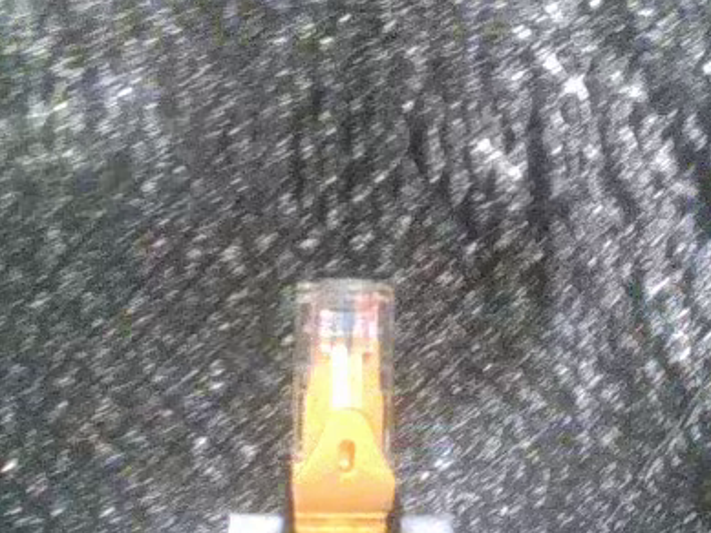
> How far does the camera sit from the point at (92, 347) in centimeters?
about 29.2cm
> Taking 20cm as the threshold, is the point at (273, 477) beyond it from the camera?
yes
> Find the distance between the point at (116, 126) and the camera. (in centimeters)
about 28.7cm
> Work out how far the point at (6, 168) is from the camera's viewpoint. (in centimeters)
about 28.6cm
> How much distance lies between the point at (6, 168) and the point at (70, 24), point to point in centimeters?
about 4.0cm
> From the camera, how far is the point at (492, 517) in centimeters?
about 30.3cm
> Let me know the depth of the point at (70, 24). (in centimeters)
about 28.3cm
